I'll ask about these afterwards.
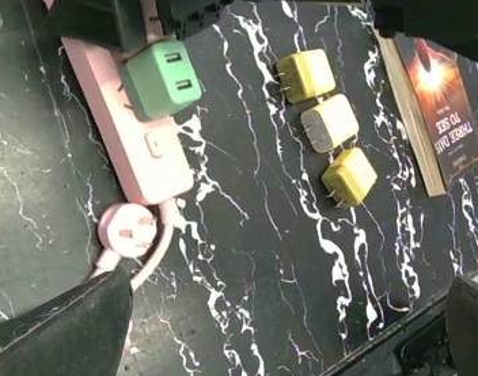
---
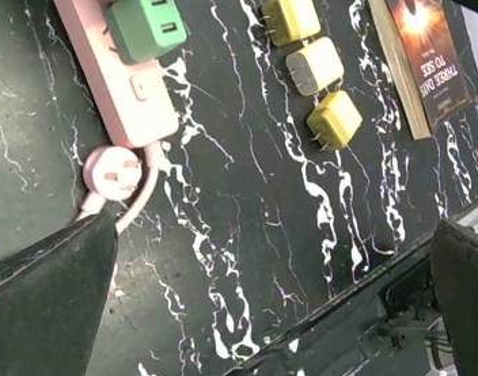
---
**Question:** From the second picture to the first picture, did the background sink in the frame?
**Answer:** Yes

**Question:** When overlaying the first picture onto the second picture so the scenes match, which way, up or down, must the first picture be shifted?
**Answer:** Up

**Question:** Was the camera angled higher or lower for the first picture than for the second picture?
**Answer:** Higher

